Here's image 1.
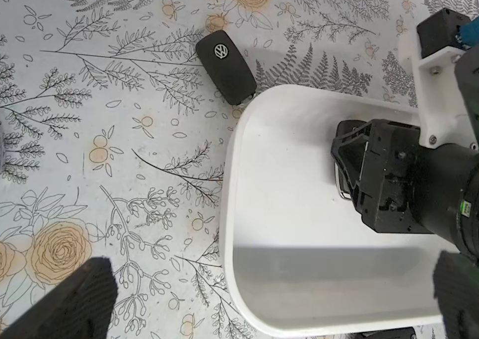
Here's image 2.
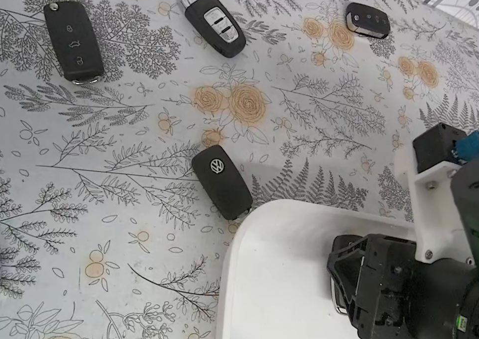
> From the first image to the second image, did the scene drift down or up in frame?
down
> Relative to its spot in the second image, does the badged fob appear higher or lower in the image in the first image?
higher
